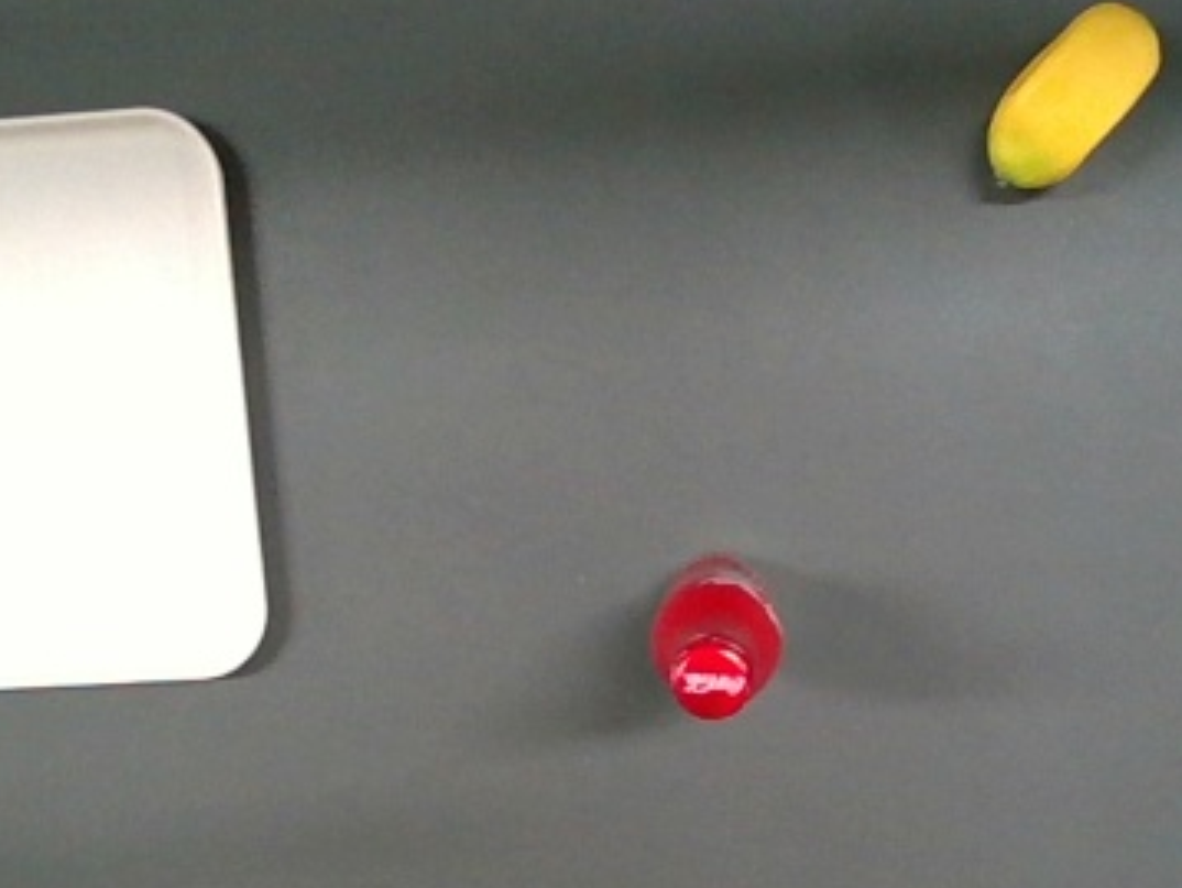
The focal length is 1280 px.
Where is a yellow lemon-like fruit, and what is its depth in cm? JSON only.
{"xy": [1091, 77], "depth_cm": 52.3}
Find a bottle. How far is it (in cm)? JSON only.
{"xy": [718, 638], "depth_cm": 43.6}
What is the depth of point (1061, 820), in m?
0.617
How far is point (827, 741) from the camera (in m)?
0.616
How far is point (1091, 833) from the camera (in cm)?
61.8
